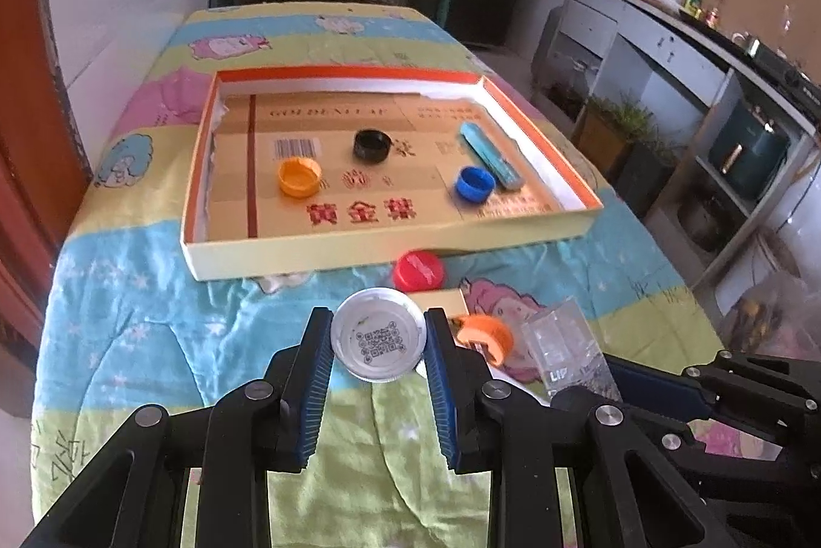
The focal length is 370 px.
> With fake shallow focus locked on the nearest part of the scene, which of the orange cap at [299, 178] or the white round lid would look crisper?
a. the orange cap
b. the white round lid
b
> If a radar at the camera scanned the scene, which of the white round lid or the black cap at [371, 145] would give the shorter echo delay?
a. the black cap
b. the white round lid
b
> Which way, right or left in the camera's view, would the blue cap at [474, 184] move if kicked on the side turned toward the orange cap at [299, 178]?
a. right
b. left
a
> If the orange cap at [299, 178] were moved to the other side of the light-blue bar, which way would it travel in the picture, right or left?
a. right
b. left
a
